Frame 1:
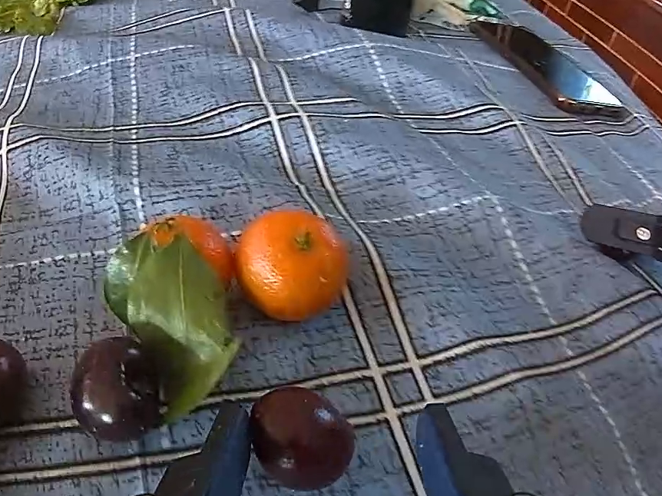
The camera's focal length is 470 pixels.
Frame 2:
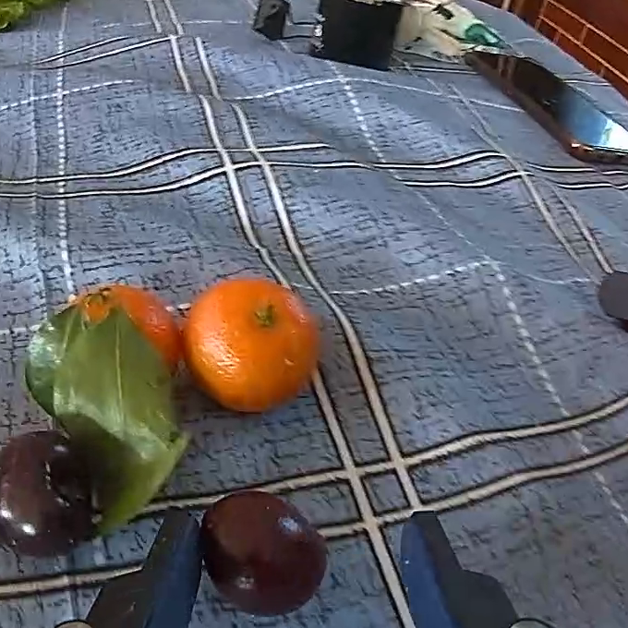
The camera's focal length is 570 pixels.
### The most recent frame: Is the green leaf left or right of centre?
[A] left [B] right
A

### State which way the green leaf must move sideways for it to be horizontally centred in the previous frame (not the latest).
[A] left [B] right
B

